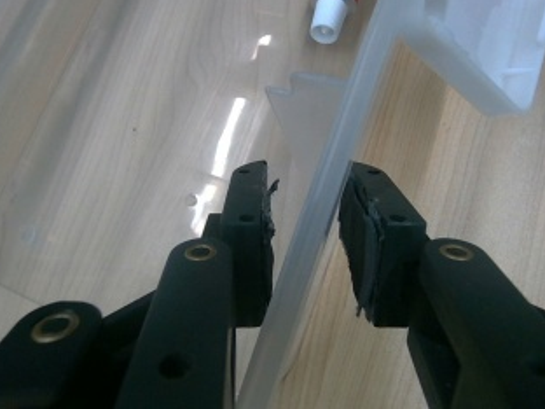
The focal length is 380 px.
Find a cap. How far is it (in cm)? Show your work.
Location: (327, 18)
Endpoints: (313, 14), (341, 23)
Apparent span = √((341 - 313)² + (23 - 14)²) = 29 px
Actual span ≈ 1.4 cm
Depth = focal length × actual span / apparent span = 380 × 1.4 / 29 = 18.3 cm
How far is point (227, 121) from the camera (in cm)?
18.8
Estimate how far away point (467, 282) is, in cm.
6.6
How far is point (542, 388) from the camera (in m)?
0.047
